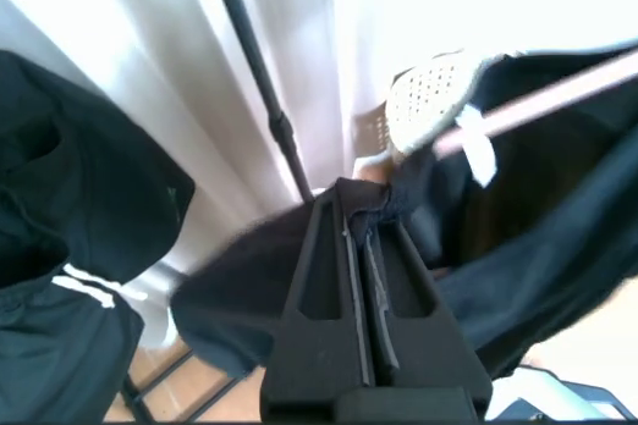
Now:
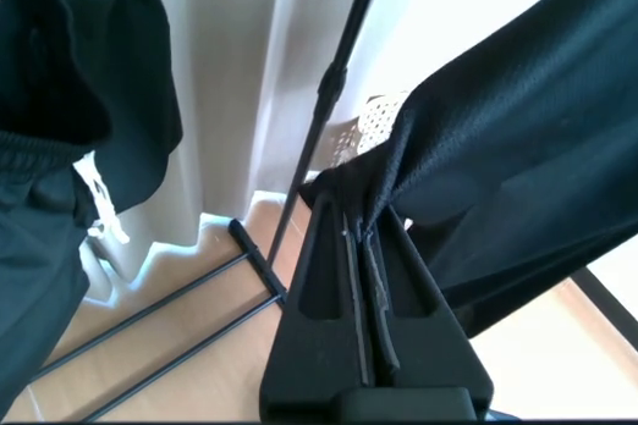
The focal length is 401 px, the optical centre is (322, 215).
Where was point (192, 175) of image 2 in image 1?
[236, 200]
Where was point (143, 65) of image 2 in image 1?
[128, 158]
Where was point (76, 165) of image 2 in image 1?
[56, 280]
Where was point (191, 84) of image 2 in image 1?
[203, 133]
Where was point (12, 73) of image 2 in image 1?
[11, 224]
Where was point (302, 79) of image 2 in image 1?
[305, 93]
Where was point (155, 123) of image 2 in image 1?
[156, 194]
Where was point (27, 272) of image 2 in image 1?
[43, 357]
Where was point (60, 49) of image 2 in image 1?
[24, 207]
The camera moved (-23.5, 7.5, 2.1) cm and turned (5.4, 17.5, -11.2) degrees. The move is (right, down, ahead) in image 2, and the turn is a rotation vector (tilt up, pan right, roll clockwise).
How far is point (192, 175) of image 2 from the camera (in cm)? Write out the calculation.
Match in image 1: (236, 200)
Lens distortion: small
With the camera's turn undone = (236, 200) rotated by (-5.4, -17.5, 11.2) degrees = (97, 207)
Shift in x = 97 - 192 = -95 px
Pixels from centre = 97 - 322 = -225 px
Depth = (focal length * move right - pixels from centre * move ahead) / shift = (401 * (-23.5) - (-225) * 2.1) / (-95) = (-9423.5 - (-472.5)) / (-95) = -8951 / (-95) = 94.2 cm
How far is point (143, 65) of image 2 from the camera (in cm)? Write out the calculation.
Match in image 1: (128, 158)
Lens distortion: small
With the camera's turn undone = (128, 158) rotated by (-5.4, -17.5, 11.2) degrees = (-34, 130)
Shift in x = -34 - 143 = -177 px
Pixels from centre = -34 - 322 = -356 px
Depth = (focal length * move right - pixels from centre * move ahead) / shift = (401 * (-23.5) - (-356) * 2.1) / (-177) = (-9423.5 - (-747.6)) / (-177) = -8675.9 / (-177) = 49.0 cm
